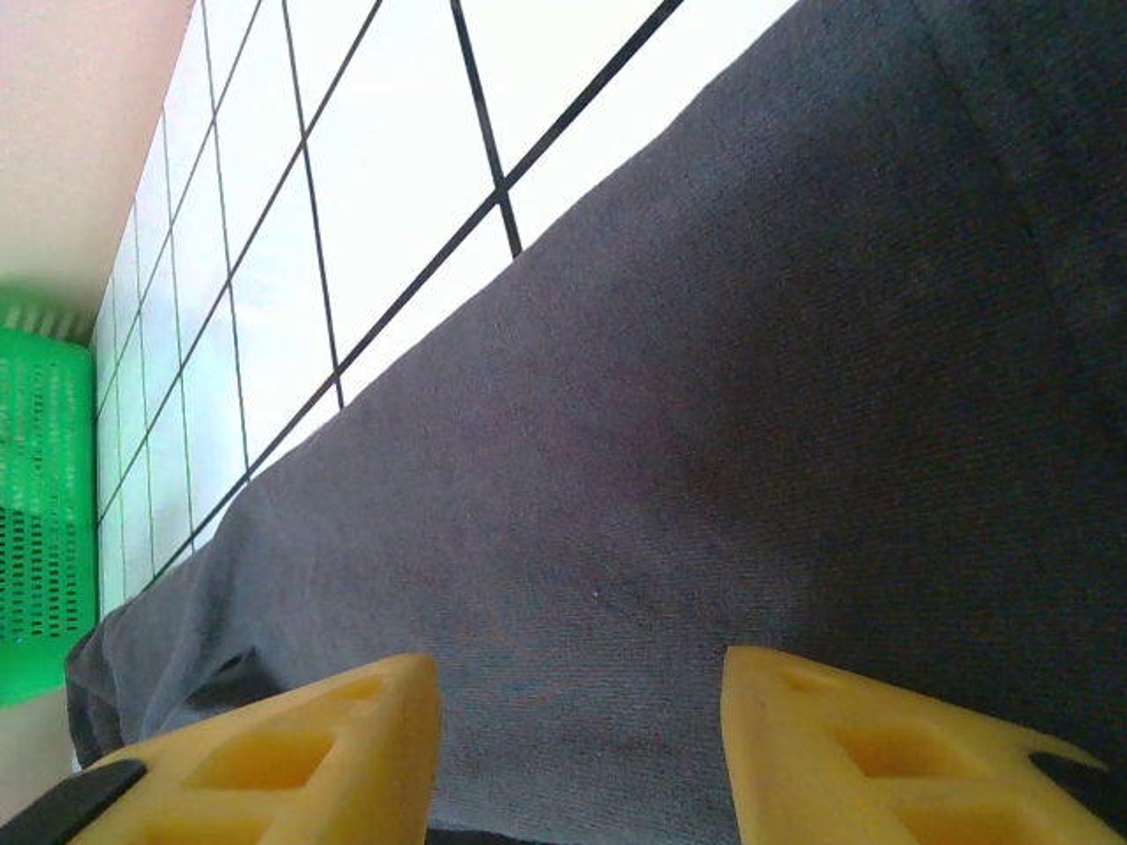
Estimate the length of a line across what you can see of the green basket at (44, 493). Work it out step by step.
Physical size ≈ 35.2 cm
Edges: (49, 301), (49, 690)
Apparent size = 690 - 301 = 389 px
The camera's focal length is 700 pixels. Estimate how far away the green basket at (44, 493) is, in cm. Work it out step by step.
Depth = focal length · physical size / apparent size = 700 · 35.2 / 389 = 63.3 cm
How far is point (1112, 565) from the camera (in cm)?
7.2
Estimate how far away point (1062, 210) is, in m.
0.073
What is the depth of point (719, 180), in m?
0.108
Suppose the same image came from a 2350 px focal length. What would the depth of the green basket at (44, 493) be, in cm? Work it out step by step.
Depth = focal length · physical size / apparent size = 2350 · 35.2 / 389 = 212.6 cm
